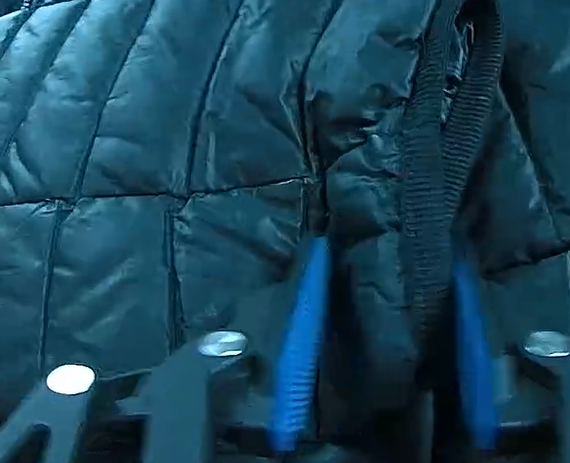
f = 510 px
please estimate depth for the surface at (287, 170)
I need it in centimetres. Answer: 15 centimeters
Need the closer of the surface at (491, 388) and the surface at (481, 67) to the camera. Answer: the surface at (491, 388)
For this image, is the surface at (500, 183) less than 20 centimeters away from the camera? Reply YES or NO. Answer: YES
Seen from the camera, which is farther off, the surface at (35, 210) or the surface at (281, 271)? Answer: the surface at (35, 210)
How far does the camera sit from the surface at (485, 195), in centimetres? Answer: 12 centimeters
